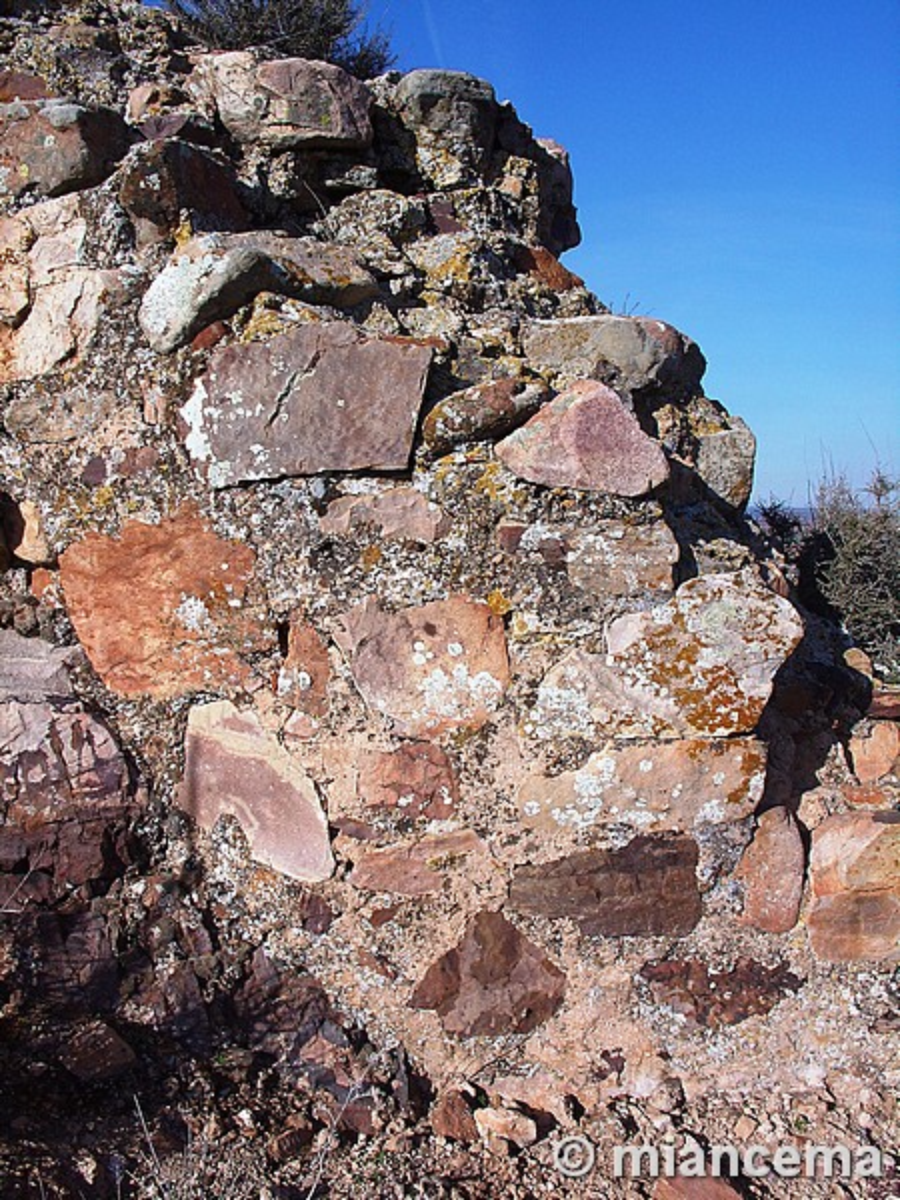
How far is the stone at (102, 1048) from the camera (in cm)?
250.8
